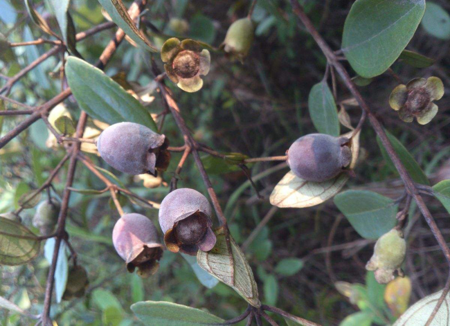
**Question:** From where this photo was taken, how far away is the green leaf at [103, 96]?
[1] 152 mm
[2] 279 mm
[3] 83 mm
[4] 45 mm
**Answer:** [1]

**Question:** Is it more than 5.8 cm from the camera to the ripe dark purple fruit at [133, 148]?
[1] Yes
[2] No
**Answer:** [1]

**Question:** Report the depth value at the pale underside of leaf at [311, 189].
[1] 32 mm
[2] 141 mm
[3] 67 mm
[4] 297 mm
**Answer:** [2]

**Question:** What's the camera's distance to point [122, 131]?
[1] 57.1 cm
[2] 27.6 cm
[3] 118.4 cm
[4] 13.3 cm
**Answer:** [4]

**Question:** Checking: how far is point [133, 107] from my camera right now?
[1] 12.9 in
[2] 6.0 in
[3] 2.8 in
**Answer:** [2]

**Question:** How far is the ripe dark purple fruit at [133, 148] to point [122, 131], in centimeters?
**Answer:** 0.5 cm

